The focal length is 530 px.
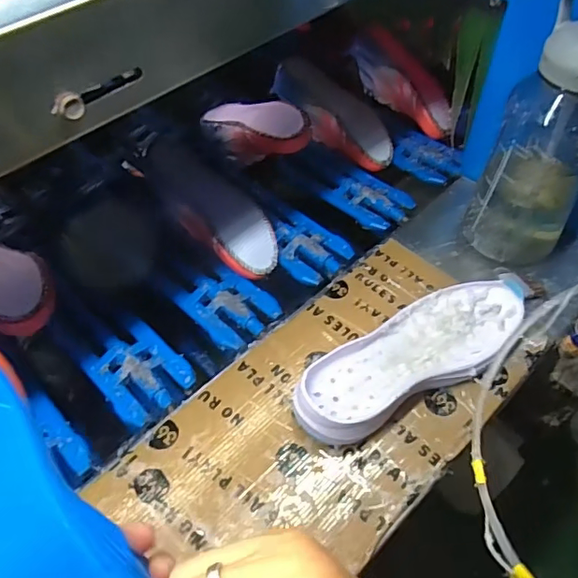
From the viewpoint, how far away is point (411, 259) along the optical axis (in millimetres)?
683

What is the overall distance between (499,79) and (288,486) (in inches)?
21.39

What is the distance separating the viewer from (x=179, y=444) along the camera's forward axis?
0.54m

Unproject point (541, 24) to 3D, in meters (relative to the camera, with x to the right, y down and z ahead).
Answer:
(0.282, -0.295, 0.591)

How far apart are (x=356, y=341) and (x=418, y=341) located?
0.08 meters

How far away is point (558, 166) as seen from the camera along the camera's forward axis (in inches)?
24.67

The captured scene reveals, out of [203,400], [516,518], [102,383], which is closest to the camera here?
[203,400]

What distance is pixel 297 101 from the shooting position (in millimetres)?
893

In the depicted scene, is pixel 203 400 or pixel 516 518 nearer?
pixel 203 400

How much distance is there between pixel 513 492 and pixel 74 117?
1.41m

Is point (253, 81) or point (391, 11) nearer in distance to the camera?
point (391, 11)

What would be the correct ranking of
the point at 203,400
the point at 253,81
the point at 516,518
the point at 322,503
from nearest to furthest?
the point at 322,503 → the point at 203,400 → the point at 253,81 → the point at 516,518

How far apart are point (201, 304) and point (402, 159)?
0.43 m

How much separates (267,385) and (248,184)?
369mm

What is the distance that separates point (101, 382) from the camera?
2.085 feet

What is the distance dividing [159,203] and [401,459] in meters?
0.48

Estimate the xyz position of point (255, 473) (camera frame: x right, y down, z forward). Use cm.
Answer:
(-3.3, 18.2, 52.1)

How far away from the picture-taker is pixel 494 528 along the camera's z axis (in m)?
0.40

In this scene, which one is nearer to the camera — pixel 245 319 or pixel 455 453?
pixel 455 453

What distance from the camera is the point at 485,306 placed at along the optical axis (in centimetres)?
60.0

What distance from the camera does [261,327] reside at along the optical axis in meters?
0.67

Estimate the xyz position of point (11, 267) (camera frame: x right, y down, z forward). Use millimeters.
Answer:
(-320, -24, 611)

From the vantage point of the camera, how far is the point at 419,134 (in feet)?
3.00
